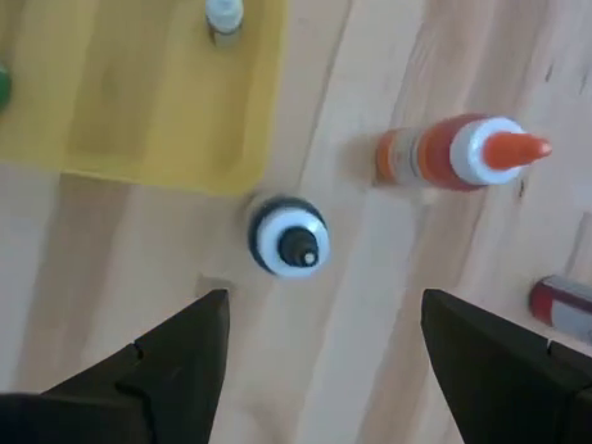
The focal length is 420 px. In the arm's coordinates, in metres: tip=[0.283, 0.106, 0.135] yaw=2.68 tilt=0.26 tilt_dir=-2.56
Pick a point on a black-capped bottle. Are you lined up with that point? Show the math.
Black-capped bottle: at (288, 238)
Going straight down, the gripper lands at: (296, 262)
Gap right in the image ≈ -0.003 m
Gap up in the image ≈ 0.009 m
Image right, in the arm's axes = (cos(yaw), sin(yaw)) = (cos(2.68), sin(2.68)) = (-0.895, 0.445)
Image up, in the arm's axes = (-sin(yaw), cos(yaw)) = (-0.445, -0.895)
Move = gap right × image right + gap up × image up = -0.003 × (-0.895, 0.445) + 0.009 × (-0.445, -0.895) = (-0.001, -0.009) m
New position = tip + move = (0.283, 0.106) + (-0.001, -0.009) = (0.282, 0.097) m
Distance to move = √((-0.001)² + (-0.009)²) = 0.009 m
Lined up (within 0.02 m)? 0.009 < 0.02, so yes
